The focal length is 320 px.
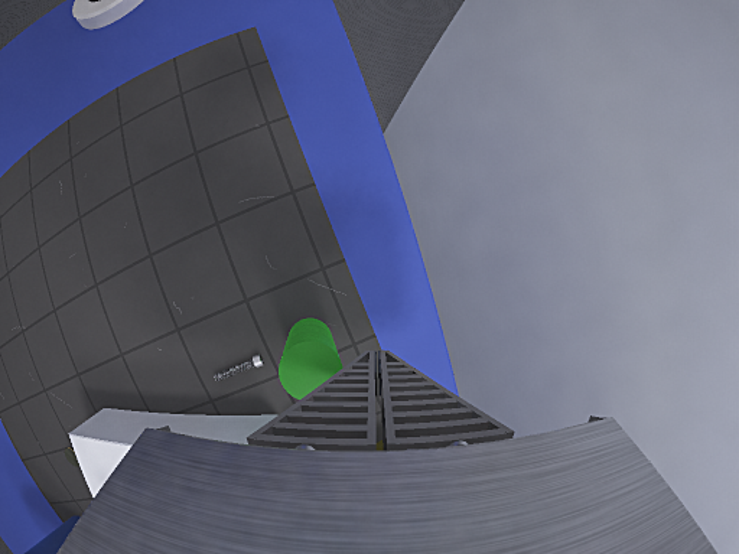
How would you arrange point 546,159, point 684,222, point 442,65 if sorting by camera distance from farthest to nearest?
1. point 442,65
2. point 546,159
3. point 684,222

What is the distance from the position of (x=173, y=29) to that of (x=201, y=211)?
166 mm

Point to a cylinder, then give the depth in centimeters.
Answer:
[308,358], 13.1 centimeters

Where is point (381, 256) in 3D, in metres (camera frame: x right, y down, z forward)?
(0.008, -0.013, 0.205)

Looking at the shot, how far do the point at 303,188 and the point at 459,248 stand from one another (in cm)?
65.4

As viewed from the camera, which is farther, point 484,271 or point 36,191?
point 484,271

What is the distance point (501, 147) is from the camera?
50.1 centimetres

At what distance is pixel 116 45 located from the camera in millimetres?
161

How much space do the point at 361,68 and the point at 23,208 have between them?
3.850 feet

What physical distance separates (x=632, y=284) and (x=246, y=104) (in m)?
0.461

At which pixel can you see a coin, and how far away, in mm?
(71,456), 157 mm

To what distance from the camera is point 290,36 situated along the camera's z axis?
0.623 ft

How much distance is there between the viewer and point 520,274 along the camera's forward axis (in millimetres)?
571

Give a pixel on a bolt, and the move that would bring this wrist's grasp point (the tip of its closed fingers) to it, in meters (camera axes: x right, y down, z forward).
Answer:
(241, 367), offset (-0.083, 0.019, 0.045)

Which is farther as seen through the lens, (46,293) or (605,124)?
(605,124)

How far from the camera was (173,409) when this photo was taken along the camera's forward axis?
0.590ft

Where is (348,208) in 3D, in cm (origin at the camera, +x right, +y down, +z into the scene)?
(-1.3, -4.3, 20.0)

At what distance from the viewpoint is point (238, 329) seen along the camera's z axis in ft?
0.619

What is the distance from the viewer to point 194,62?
0.177m

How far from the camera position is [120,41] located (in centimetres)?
16.1
